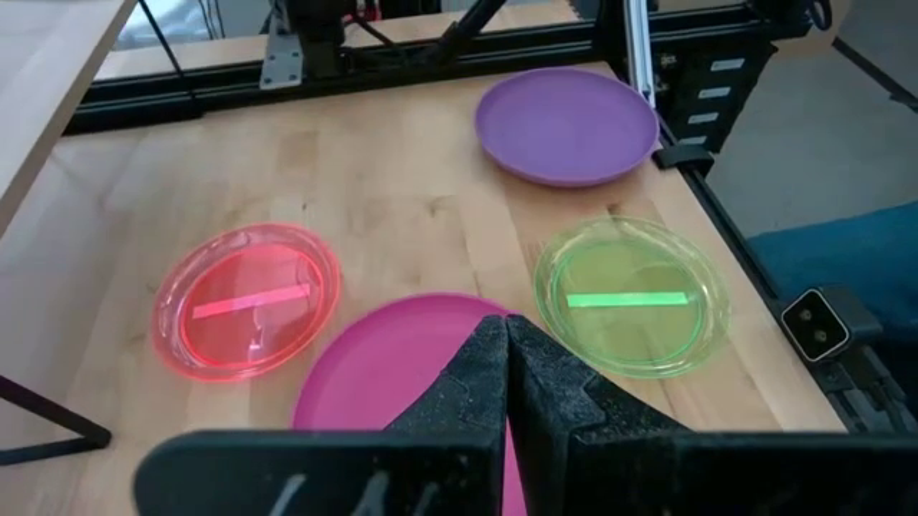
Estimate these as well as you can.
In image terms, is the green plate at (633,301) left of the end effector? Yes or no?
No.

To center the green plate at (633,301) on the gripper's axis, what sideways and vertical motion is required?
13.1 cm to the right, 10.6 cm down.

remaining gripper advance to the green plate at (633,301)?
~25.5 cm.

